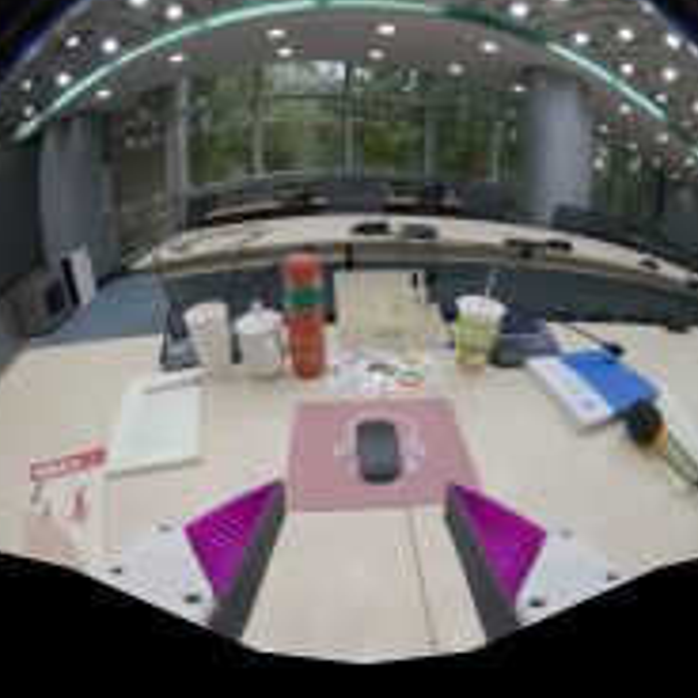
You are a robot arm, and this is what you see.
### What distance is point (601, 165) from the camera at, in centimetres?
About 453.2 centimetres from the camera.

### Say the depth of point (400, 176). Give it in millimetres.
I'd say 4830 millimetres.

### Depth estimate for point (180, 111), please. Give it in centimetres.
I'd estimate 359.5 centimetres.

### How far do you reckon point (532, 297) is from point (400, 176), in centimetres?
About 324.1 centimetres.

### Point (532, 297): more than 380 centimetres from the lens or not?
no

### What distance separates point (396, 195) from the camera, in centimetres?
495.6 centimetres, roughly.

